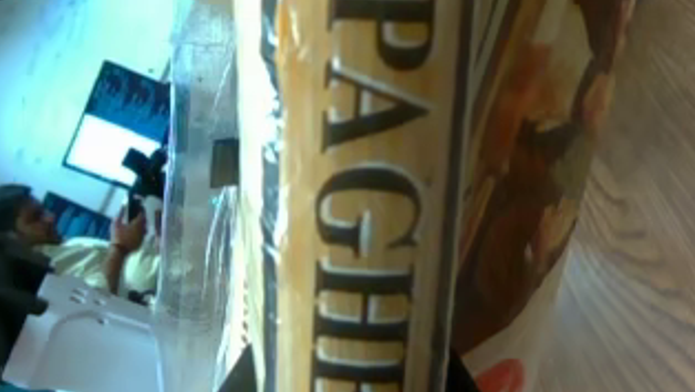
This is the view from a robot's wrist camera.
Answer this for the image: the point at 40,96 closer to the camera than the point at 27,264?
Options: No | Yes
No
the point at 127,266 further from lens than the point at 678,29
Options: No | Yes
Yes
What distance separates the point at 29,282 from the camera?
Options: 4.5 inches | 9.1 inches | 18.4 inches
18.4 inches
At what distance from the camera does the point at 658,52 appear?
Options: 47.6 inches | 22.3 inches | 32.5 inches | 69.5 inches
22.3 inches
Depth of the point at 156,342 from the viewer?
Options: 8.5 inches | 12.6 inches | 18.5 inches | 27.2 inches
18.5 inches
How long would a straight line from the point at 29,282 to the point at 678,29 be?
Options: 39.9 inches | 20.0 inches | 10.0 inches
20.0 inches
